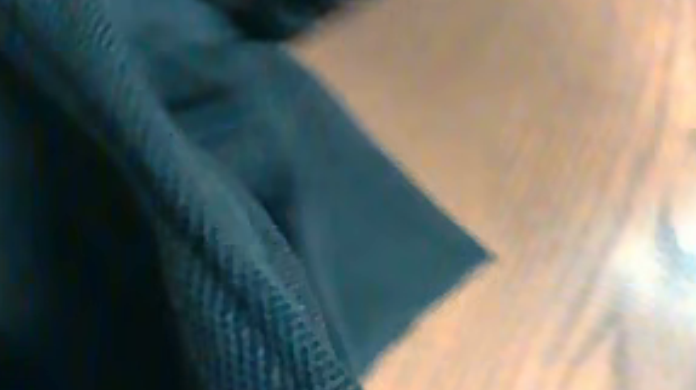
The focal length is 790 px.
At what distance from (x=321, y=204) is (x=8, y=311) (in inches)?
4.20

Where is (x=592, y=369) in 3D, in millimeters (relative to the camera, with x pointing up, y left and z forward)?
(-67, -93, 296)

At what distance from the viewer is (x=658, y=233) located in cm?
34.7

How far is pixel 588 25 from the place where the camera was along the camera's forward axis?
1.250 feet

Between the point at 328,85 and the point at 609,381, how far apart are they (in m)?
0.155

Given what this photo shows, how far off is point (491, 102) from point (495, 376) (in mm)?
114

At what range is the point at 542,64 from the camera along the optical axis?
351mm

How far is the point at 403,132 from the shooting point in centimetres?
29.3

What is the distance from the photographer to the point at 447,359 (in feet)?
0.862

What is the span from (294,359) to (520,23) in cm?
29.0

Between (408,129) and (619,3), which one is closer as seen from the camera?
(408,129)

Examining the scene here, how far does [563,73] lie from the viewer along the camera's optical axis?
35.6cm

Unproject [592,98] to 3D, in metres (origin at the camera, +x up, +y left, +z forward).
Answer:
(0.044, -0.111, 0.361)

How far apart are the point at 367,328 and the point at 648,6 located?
10.42 inches

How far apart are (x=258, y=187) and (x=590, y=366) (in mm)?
146

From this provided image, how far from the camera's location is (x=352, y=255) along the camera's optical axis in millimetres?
259

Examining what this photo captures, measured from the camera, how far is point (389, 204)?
0.275 meters

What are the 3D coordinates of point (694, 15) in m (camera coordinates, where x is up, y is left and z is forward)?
(0.097, -0.190, 0.437)

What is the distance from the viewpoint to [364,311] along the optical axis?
0.829 ft
